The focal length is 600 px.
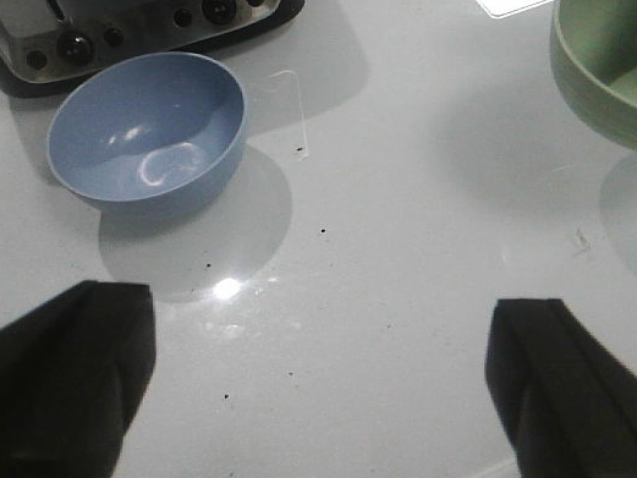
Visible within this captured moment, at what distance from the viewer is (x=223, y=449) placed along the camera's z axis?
0.335m

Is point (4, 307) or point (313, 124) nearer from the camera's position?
point (4, 307)

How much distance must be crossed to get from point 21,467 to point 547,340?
7.4 cm

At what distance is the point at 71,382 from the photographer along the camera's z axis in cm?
8.5

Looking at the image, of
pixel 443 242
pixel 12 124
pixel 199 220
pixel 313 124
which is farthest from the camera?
pixel 12 124

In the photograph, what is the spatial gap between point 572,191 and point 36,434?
1.242 ft

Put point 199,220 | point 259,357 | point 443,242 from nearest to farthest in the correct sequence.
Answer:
point 259,357 < point 443,242 < point 199,220

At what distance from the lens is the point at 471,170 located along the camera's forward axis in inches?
16.22

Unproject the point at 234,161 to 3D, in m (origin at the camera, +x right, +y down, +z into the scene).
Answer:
(-0.055, -0.050, 0.390)

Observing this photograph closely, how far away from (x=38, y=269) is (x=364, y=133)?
0.247 meters

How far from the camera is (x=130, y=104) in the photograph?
0.447 m

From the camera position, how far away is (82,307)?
100 millimetres

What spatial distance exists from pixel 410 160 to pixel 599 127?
0.432ft

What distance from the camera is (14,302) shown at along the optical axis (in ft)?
1.323

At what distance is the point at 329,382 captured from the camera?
0.346 metres

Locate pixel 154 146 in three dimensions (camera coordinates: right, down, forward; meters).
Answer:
(-0.124, -0.070, 0.453)

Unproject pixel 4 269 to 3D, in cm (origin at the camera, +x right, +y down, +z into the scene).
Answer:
(-21.4, 2.0, 41.9)

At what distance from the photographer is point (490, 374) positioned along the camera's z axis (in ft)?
0.359

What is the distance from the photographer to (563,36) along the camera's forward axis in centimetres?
32.2

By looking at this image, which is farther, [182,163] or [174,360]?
[182,163]

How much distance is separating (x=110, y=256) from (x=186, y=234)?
52mm

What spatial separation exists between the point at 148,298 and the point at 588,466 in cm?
7.2

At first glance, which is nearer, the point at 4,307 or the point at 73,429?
the point at 73,429
